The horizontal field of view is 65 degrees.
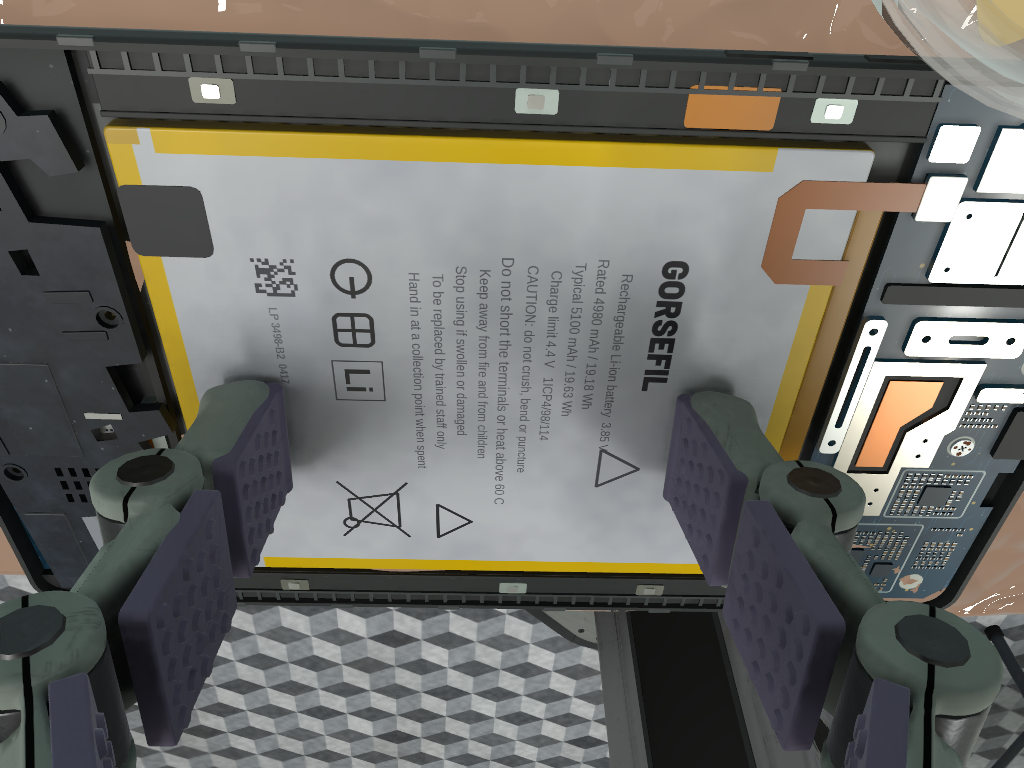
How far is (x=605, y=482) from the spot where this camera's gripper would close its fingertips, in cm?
3.2

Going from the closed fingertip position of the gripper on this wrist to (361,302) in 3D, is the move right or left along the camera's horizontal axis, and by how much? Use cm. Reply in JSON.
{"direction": "left", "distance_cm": 2.1}

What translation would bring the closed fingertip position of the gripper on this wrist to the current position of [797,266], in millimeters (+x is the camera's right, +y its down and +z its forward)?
(51, -35, -8)

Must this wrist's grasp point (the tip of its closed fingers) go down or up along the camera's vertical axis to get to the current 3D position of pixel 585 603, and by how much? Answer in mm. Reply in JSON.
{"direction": "down", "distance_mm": 34}

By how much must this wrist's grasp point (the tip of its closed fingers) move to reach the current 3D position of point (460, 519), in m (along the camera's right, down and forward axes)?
(-0.006, 0.012, 0.028)

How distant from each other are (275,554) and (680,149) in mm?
118

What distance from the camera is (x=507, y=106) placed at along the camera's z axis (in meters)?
0.115

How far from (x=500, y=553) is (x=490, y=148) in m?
0.090

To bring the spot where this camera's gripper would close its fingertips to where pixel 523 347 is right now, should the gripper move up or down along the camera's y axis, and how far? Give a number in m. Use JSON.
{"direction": "up", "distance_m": 0.022}

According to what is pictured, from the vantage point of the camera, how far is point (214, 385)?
5.70 inches

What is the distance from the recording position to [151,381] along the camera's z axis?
0.487 ft

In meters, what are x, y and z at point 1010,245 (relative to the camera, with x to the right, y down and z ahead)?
(0.080, -0.022, 0.129)

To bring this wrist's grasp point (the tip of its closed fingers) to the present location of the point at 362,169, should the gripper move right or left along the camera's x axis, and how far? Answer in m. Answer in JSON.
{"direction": "left", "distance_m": 0.018}

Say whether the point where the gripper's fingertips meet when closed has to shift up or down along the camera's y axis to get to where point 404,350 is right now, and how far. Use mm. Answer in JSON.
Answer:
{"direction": "up", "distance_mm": 22}

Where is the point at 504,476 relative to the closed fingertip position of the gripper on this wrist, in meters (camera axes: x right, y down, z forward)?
(0.003, 0.002, 0.020)

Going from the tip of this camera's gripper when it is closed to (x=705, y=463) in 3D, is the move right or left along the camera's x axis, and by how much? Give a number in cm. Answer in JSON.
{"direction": "right", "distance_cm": 3.7}

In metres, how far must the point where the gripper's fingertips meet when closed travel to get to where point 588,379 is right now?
0.026

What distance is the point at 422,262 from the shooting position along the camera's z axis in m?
0.130

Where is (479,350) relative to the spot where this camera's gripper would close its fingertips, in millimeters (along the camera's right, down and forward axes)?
(-1, -22, 2)

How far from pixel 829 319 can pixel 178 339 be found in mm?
112
